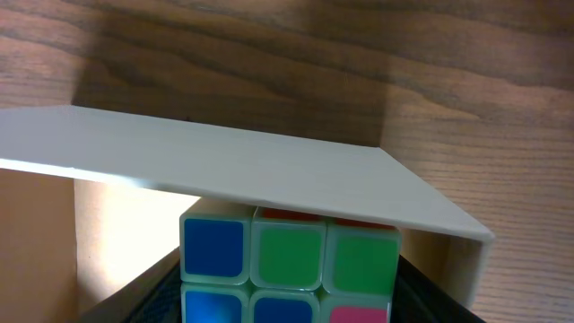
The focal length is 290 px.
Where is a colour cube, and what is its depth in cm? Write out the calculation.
Position in the image: (288, 232)
Opposite edges: (251, 246), (324, 253)
Size in the image = √((324 − 251)² + (253 − 246)²) = 73 px
Actual size ≈ 1.8 cm
Distance = focal length × actual size / size in the image = 290 × 1.8 / 73 = 7.2 cm
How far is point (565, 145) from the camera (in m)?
0.161
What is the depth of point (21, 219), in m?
0.145
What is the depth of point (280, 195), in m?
0.071
